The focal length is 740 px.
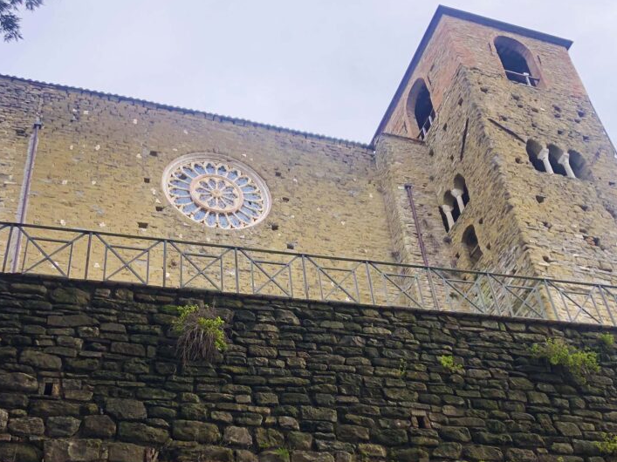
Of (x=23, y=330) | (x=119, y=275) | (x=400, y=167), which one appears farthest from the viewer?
(x=400, y=167)

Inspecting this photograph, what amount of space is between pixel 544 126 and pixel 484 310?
25.3 feet

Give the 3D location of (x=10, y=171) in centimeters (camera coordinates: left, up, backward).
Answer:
(483, 97, -1198)

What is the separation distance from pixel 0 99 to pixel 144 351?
8.48 meters

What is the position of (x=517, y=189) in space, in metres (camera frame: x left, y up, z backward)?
(-3.65, 0.73, -12.91)

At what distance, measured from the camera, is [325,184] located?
1456 cm

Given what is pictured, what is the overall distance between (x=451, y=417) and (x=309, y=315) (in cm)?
163

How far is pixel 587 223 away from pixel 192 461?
31.1ft

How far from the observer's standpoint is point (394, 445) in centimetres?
627

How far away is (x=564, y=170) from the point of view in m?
14.2

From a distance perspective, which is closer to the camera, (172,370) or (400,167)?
(172,370)

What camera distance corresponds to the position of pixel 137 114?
13864mm

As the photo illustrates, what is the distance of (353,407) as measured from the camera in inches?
254

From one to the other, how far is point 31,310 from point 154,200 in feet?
21.0

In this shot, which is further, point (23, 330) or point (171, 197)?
point (171, 197)

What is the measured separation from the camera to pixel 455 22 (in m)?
17.1

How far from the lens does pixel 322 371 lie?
6.70 metres

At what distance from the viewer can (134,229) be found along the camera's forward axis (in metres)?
12.0

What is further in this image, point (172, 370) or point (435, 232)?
point (435, 232)

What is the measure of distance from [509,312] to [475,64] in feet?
25.0

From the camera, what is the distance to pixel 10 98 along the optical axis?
43.0 feet

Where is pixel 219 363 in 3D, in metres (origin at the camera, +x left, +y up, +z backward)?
(0.77, -1.15, -6.42)

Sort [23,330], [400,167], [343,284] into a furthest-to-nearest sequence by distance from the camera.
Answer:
[400,167] → [343,284] → [23,330]
